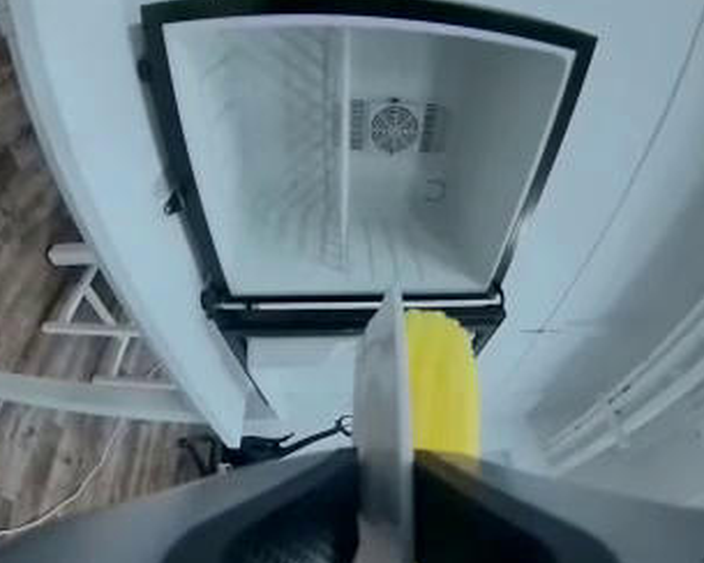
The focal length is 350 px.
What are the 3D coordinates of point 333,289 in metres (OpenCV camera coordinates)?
(-0.029, 0.013, 0.537)

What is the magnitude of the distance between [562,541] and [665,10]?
1400 mm

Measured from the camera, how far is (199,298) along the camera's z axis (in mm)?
522

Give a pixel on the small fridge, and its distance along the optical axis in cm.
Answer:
(358, 164), 60.6 cm

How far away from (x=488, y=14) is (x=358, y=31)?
241 mm

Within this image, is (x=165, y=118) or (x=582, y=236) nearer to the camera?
(x=165, y=118)

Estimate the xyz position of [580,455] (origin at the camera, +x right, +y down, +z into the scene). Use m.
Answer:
(1.744, 1.371, 2.190)

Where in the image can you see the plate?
(377, 451)

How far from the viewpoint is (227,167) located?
0.477 metres

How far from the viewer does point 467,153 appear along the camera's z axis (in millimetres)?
563

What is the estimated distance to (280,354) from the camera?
20.93 inches

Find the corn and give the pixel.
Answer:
[446, 407]

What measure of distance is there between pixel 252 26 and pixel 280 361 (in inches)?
17.19

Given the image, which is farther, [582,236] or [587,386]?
[587,386]

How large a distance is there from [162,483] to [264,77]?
75.74 inches

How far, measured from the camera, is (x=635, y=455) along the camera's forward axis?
225.6 cm

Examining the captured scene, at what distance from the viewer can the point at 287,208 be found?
669 millimetres

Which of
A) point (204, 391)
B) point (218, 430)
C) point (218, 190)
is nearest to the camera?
point (218, 190)

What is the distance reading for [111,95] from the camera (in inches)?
10.81

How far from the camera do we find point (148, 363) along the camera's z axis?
1.566 metres
